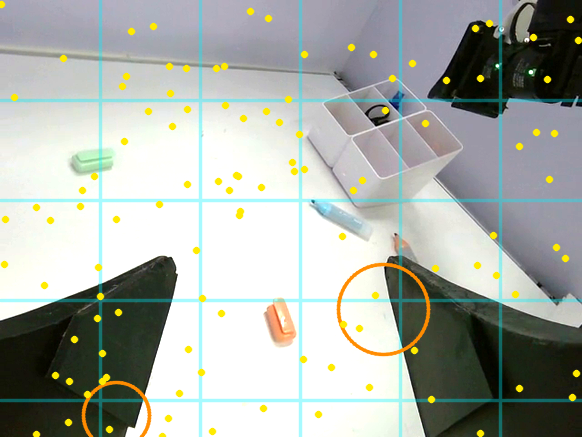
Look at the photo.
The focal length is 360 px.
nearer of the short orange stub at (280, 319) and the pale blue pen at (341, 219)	The short orange stub.
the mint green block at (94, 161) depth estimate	0.41m.
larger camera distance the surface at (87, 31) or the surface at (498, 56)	The surface at (87, 31).
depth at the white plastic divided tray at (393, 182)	0.55m.
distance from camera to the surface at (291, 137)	0.63m.
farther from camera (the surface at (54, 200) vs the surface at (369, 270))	The surface at (369, 270).
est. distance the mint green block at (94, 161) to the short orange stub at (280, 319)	0.28m.
